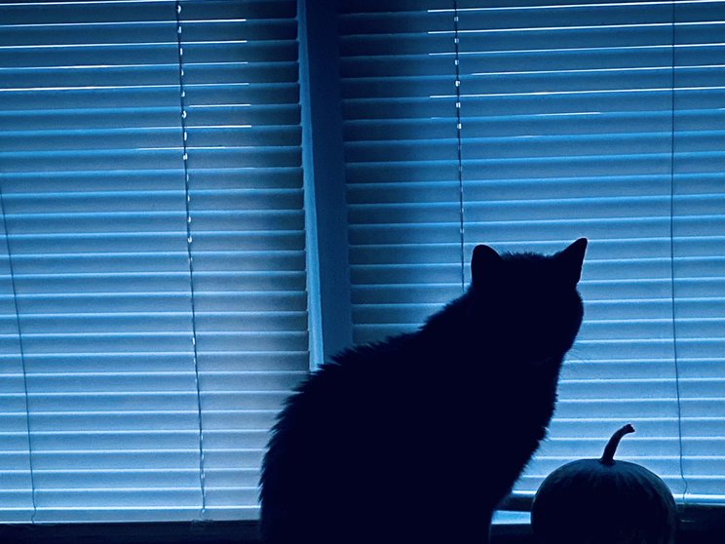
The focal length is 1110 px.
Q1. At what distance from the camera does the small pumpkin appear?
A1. About 41.6 inches.

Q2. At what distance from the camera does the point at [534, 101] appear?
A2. About 45.8 inches.

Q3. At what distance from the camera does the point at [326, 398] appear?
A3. About 42.1 inches.

